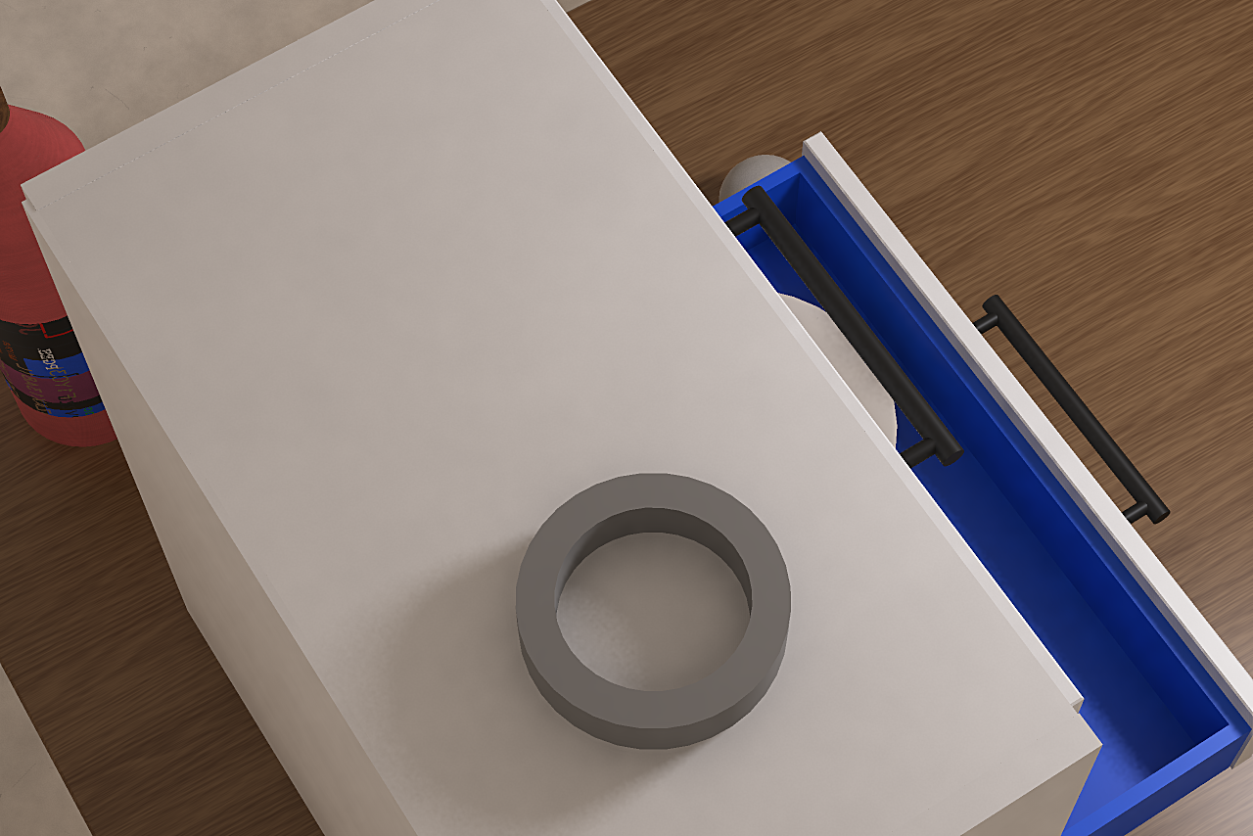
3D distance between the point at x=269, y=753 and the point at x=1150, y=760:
0.49 metres
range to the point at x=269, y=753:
1.52 metres
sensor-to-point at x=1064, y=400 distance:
1.45 metres
